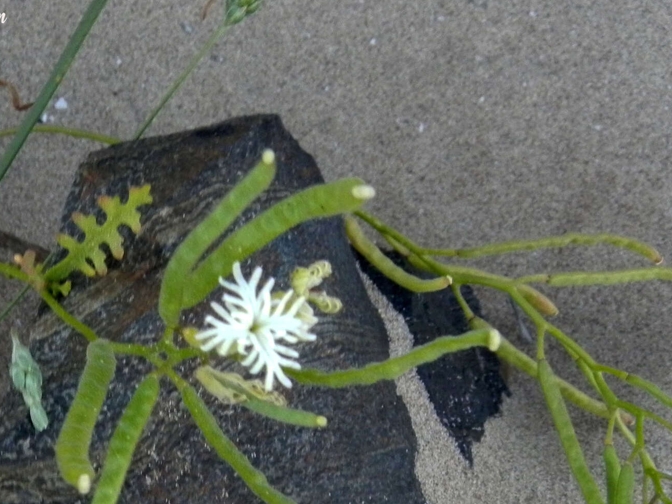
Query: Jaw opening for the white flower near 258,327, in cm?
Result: 1.1cm
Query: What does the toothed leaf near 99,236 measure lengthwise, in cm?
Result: 2.0cm
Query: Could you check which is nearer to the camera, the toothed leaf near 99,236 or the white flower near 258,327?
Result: the white flower
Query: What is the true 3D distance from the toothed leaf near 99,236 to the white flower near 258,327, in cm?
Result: 5.6cm
